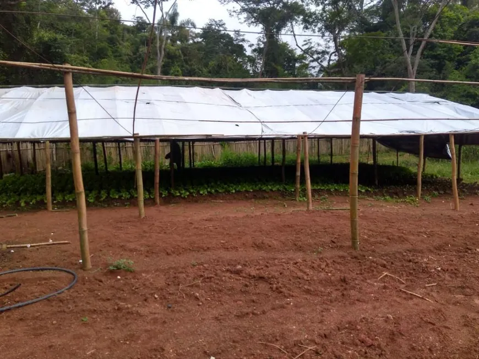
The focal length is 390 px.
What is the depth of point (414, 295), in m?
3.725
